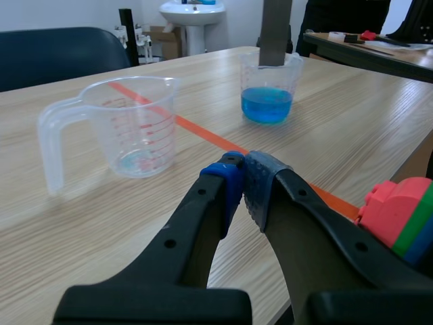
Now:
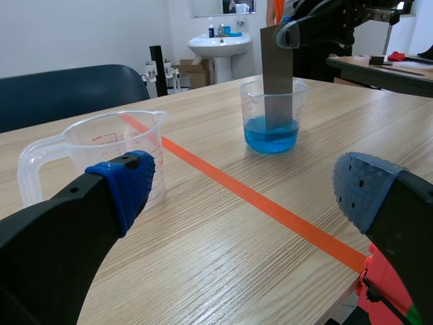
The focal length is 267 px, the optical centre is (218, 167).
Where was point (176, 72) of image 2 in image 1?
[148, 40]
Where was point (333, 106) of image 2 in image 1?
[316, 81]
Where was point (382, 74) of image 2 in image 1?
[356, 52]
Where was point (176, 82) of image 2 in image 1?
[147, 50]
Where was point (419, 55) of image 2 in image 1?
[387, 36]
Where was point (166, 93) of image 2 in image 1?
[138, 62]
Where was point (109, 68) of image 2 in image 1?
[88, 31]
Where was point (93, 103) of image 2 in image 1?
[73, 68]
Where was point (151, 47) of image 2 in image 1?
[120, 10]
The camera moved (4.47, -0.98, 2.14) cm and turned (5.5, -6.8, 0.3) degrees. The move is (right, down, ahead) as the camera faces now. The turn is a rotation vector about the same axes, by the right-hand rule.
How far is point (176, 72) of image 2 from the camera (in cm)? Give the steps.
In image 1: (148, 40)
Lens distortion: small
Corrected for the turn = (148, 40) rotated by (-5.5, 6.8, -0.3) degrees = (182, 73)
Disparity in x = 182 - 176 = 6 px, too small to triangulate
Depth by eye ≈ 216.9 cm
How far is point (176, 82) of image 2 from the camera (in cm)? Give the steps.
In image 1: (147, 50)
Lens distortion: small
Corrected for the turn = (147, 50) rotated by (-5.5, 6.8, -0.3) degrees = (181, 82)
Disparity in x = 181 - 176 = 5 px, too small to triangulate
Depth by eye ≈ 222.1 cm
